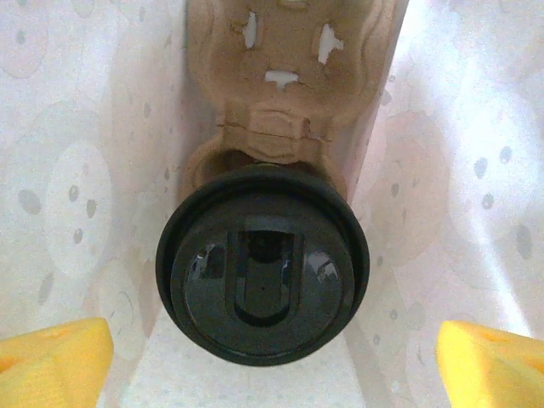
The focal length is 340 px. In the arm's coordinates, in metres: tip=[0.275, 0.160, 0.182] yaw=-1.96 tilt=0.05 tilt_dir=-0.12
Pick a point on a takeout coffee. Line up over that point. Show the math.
Takeout coffee: pixel (263, 276)
Spot straight below the gripper: (275, 272)
Gap right in the image ≈ -0.003 m
Gap up in the image ≈ -0.002 m
Image right, in the arm's axes = (cos(yaw), sin(yaw)) = (cos(-1.96), sin(-1.96)) = (-0.379, -0.925)
Image up, in the arm's axes = (-sin(yaw), cos(yaw)) = (0.925, -0.379)
Move = gap right · image right + gap up · image up = -0.003 · (-0.379, -0.925) + (-0.002) · (0.925, -0.379) = (-0.001, 0.004) m
Goal = tip + move = (0.275, 0.160) + (-0.001, 0.004) = (0.274, 0.164) m
Length of the move = √((-0.001)² + 0.004²) = 0.004 m
Lined up to begin with (within 0.02 m)? 0.004 < 0.02, so yes
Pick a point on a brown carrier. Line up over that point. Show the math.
Brown carrier: pixel (285, 59)
Spot straight below the gripper: (275, 272)
Gap right in the image ≈ 0.005 m
Gap up in the image ≈ 0.075 m
Image right, in the arm's axes = (cos(yaw), sin(yaw)) = (cos(-1.96), sin(-1.96)) = (-0.379, -0.925)
Image up, in the arm's axes = (-sin(yaw), cos(yaw)) = (0.925, -0.379)
Move = gap right · image right + gap up · image up = 0.005 · (-0.379, -0.925) + 0.075 · (0.925, -0.379) = (0.067, -0.033) m
Goal = tip + move = (0.275, 0.160) + (0.067, -0.033) = (0.342, 0.127) m
Length of the move = √(0.067² + (-0.033)²) = 0.075 m
Lined up to begin with (within 0.02 m)? 0.075 ≥ 0.02, so no
